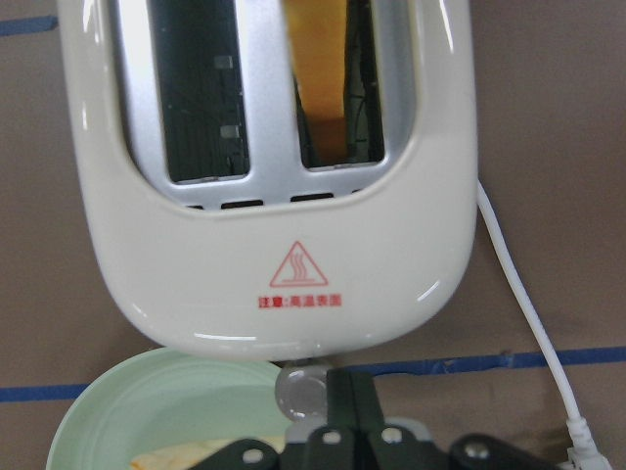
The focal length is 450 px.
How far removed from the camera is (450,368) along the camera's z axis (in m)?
0.291

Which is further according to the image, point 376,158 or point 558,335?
point 558,335

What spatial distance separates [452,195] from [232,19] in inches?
3.48

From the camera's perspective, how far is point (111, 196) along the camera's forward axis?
0.454ft

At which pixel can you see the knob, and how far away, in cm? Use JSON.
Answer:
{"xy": [302, 395], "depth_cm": 15.2}

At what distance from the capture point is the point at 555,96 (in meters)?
0.282

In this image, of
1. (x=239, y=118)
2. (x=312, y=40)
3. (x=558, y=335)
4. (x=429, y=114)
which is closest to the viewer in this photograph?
(x=312, y=40)

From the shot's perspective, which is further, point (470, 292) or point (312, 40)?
point (470, 292)

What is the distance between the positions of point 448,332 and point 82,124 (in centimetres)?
23.8

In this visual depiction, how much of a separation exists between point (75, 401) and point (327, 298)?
0.743 feet

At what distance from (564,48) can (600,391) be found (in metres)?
0.218

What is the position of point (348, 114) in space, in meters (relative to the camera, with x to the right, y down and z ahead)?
(0.010, -0.040, 0.152)

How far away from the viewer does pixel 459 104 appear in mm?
134

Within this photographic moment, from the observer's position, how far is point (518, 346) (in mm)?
289

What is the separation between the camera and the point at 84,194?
142 mm

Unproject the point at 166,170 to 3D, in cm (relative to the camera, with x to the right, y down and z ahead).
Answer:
(-4.8, -1.9, 14.2)

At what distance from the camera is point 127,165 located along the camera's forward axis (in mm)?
138

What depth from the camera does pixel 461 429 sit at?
29.2cm
